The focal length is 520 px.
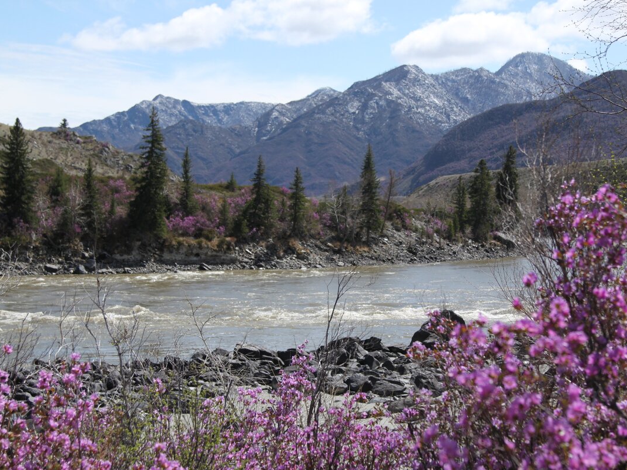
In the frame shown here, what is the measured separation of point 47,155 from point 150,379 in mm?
71680

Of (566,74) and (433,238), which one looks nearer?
(566,74)

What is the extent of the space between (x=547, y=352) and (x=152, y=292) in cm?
2491

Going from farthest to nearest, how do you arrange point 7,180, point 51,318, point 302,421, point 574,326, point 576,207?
point 7,180 > point 51,318 > point 302,421 > point 576,207 > point 574,326

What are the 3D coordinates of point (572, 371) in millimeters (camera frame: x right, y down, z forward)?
(1495, 787, 3006)

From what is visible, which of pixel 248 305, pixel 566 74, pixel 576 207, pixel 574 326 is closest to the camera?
pixel 574 326

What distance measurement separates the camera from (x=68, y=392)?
383cm

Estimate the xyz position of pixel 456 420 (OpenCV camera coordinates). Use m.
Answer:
(0.91, 1.18, 3.32)

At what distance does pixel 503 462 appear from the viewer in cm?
281

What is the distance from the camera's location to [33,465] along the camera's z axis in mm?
3458

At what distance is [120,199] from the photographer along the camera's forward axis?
49060 mm

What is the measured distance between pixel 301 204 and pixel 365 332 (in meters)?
35.7

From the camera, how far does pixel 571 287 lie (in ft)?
9.02

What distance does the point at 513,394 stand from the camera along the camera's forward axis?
2.58 m

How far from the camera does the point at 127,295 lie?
2597 centimetres

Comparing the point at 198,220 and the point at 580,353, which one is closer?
the point at 580,353

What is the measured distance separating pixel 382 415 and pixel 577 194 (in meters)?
2.50

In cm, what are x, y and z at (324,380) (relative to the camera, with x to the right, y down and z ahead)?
(13, 167, 601)

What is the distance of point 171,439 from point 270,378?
255 inches

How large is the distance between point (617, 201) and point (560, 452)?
1.37 m

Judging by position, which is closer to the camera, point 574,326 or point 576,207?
point 574,326

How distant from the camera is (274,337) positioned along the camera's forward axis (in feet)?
55.6

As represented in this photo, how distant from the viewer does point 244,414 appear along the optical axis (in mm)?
5918
